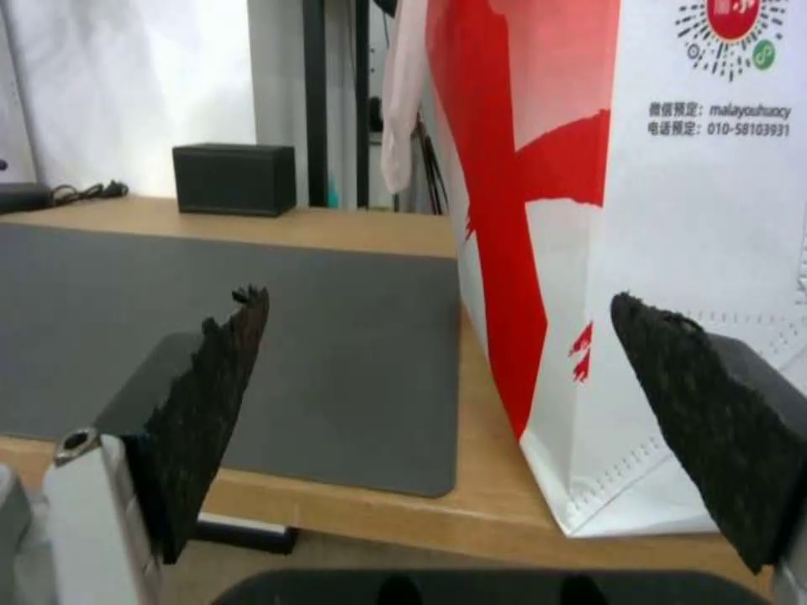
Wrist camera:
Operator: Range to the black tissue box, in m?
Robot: 0.793
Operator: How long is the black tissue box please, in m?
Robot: 0.229
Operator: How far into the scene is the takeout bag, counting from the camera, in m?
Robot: 0.187
